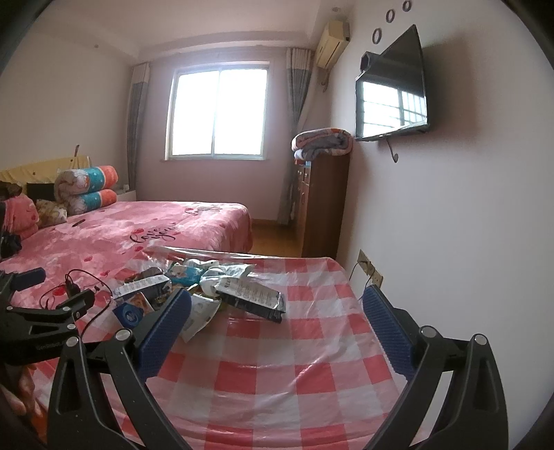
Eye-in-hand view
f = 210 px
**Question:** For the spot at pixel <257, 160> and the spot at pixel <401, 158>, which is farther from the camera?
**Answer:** spot at pixel <257, 160>

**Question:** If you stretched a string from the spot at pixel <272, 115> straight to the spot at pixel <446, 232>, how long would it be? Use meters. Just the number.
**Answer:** 2.47

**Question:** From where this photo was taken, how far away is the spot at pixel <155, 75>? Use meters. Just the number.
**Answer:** 2.15

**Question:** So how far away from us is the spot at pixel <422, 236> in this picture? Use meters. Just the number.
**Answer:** 0.67

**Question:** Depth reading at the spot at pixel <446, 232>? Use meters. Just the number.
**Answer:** 0.54

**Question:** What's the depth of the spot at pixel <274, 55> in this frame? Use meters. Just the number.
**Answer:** 2.15

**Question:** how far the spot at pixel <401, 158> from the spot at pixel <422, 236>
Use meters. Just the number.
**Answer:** 0.38

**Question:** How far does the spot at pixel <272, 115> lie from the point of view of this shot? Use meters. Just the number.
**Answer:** 2.44

